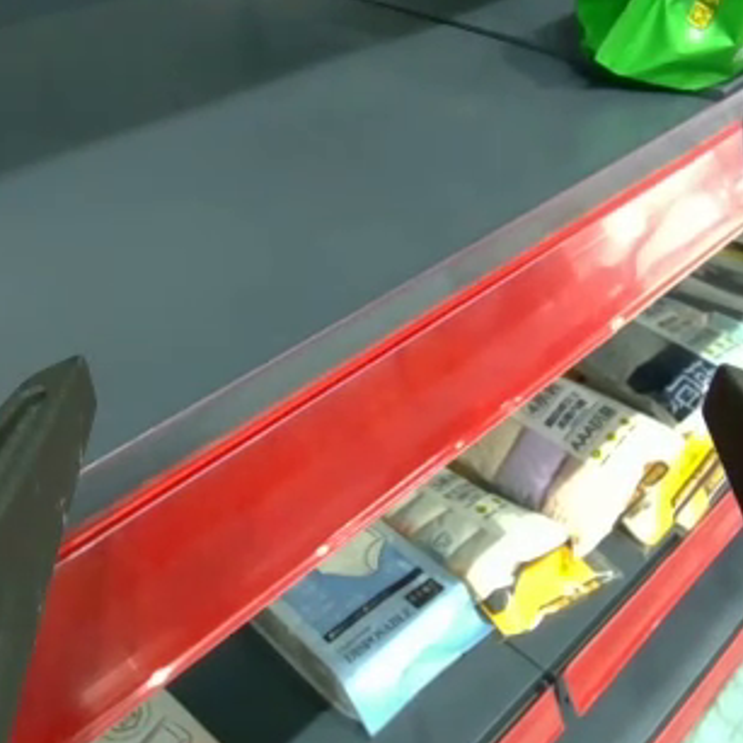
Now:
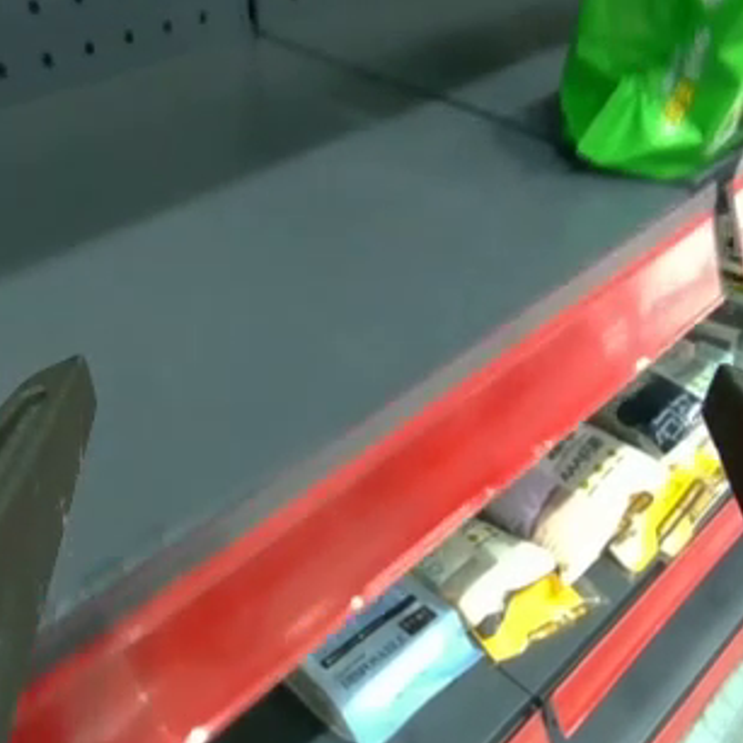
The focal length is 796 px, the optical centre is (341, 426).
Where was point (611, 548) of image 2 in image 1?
[624, 520]
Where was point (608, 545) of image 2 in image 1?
[621, 518]
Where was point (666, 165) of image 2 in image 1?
[692, 74]
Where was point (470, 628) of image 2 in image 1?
[479, 601]
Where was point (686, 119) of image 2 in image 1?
[713, 22]
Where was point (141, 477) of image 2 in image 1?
[113, 374]
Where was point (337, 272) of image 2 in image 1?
[336, 177]
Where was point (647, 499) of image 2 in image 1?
[662, 469]
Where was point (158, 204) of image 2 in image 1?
[142, 118]
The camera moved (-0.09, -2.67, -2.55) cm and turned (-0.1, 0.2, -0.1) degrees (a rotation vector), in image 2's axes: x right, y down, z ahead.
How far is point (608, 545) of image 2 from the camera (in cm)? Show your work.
Match in image 1: (621, 518)
Lens distortion: small
Without the rotation = (621, 518) rotated by (0.1, -0.2, 0.1) degrees = (618, 517)
Disparity in y = 517 - 545 = -28 px
Pixels from centre = 517 - 426 = 91 px
Depth = (focal length * move down - pixels from centre * move ahead) / disparity = (796 * (-2.67) - 91 * (-2.55)) / (-28) = (-2125.32 - (-232.05)) / (-28) = -1893.27 / (-28) = 67.6 cm
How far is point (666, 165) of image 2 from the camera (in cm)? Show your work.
Match in image 1: (692, 74)
Lens distortion: small
Without the rotation = (692, 74) rotated by (0.1, -0.2, 0.1) degrees = (690, 73)
Disparity in y = 73 - 165 = -92 px
Pixels from centre = 73 - 426 = -353 px
Depth = (focal length * move down - pixels from centre * move ahead) / disparity = (796 * (-2.67) - (-353) * (-2.55)) / (-92) = (-2125.32 - 900.15) / (-92) = -3025.47 / (-92) = 32.9 cm
